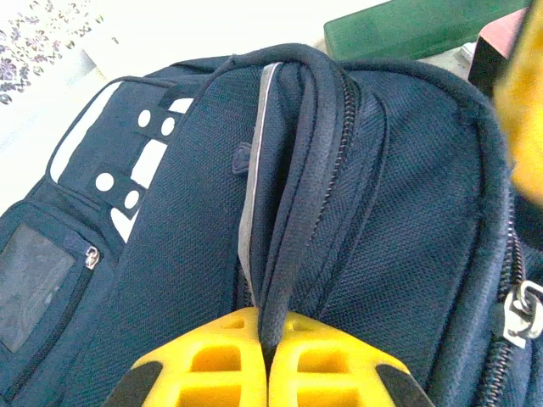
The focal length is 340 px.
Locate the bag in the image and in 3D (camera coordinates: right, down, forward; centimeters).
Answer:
(382,212), at (3.2, 0.2, 9.1)

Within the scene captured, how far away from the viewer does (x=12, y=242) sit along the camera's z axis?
0.282 meters

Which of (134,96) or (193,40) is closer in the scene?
(134,96)

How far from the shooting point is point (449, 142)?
94 millimetres

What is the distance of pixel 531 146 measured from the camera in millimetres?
90

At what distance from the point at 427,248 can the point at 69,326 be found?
0.243 metres

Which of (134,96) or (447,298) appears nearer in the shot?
(447,298)

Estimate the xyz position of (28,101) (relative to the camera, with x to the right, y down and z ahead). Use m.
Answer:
(-0.346, -0.153, 0.481)

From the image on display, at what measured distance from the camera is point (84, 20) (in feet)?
1.603

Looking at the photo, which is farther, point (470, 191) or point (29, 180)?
point (29, 180)

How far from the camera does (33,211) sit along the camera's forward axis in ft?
0.951

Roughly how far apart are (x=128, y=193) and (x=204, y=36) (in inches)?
12.05

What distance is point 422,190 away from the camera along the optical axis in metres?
0.091

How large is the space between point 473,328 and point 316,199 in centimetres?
4.5

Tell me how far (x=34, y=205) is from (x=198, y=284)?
247 mm

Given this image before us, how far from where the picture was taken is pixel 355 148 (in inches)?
3.75

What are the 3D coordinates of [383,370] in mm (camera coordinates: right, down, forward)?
(22, 31, 61)

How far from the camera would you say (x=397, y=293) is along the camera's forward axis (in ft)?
0.270
